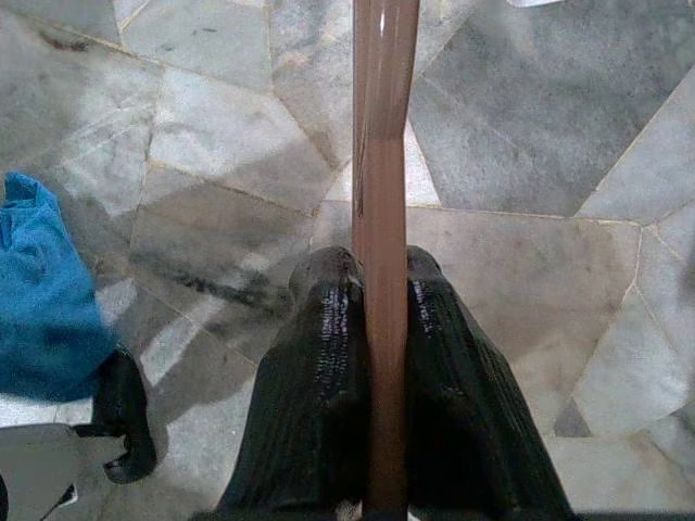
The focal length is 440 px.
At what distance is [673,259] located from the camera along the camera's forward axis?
26.40 inches

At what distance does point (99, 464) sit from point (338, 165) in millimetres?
509

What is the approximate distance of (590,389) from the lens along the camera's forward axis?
25.94 inches

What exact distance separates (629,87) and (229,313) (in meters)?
0.71

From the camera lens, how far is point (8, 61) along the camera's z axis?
0.69 meters

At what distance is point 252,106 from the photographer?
677 mm

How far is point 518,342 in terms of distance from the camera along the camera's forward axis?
661 mm

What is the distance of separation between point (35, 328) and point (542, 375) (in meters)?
0.71

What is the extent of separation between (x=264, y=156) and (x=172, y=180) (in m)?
0.15

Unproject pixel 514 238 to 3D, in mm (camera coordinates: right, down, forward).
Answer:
(252, -25, 668)

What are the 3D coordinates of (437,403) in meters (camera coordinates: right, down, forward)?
(0.011, 0.019, 0.056)

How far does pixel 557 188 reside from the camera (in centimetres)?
67.1

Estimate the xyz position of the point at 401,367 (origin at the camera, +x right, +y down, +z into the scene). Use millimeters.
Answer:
(8, 17, 65)

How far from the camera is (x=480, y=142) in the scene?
673 millimetres

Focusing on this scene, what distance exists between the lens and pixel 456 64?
2.227 feet

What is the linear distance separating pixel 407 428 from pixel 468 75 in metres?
0.71

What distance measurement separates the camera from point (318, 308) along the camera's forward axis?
6.7 centimetres

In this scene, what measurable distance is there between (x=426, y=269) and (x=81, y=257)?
0.72m
